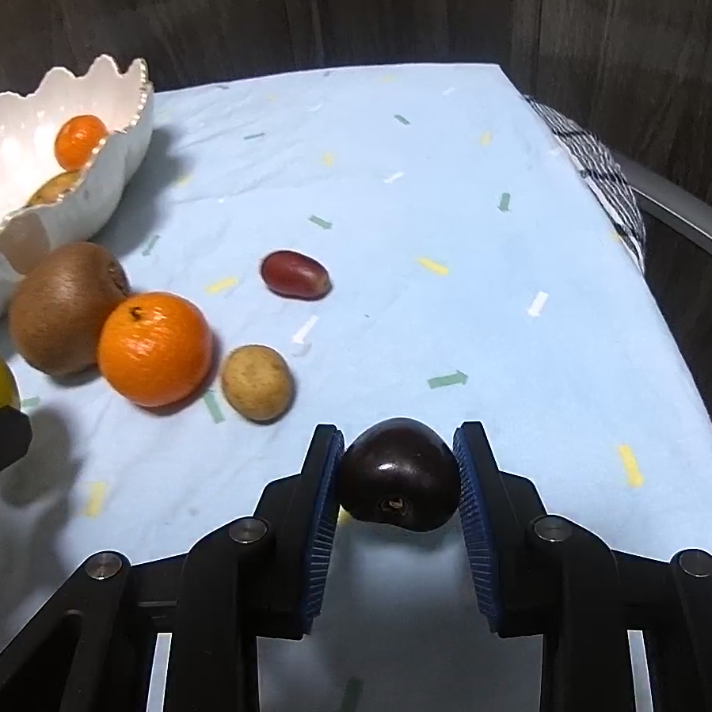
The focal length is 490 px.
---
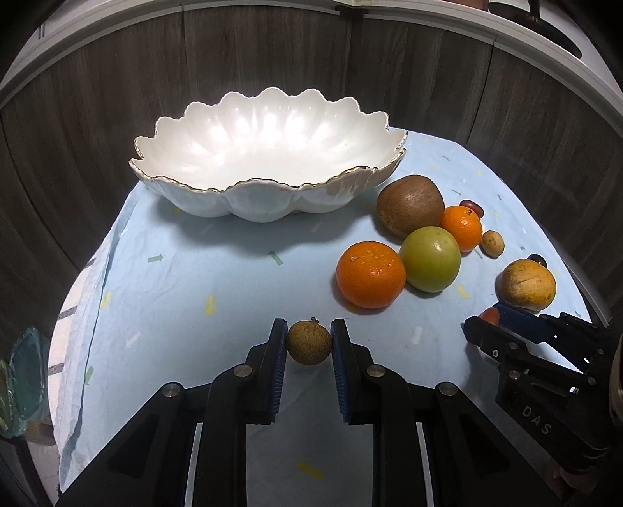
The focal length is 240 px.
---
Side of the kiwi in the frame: right.
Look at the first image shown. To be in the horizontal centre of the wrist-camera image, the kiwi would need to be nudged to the right.
